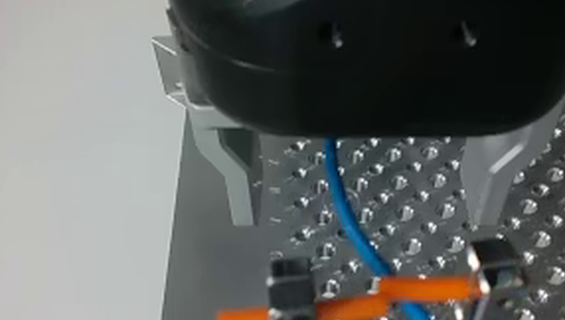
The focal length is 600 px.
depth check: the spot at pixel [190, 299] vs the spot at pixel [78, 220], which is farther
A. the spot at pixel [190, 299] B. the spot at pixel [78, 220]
B. the spot at pixel [78, 220]
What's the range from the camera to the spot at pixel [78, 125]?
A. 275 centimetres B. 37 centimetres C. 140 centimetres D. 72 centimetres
B. 37 centimetres
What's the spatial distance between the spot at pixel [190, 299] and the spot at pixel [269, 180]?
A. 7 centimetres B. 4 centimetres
A. 7 centimetres
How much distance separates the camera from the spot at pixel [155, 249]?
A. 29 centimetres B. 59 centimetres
A. 29 centimetres
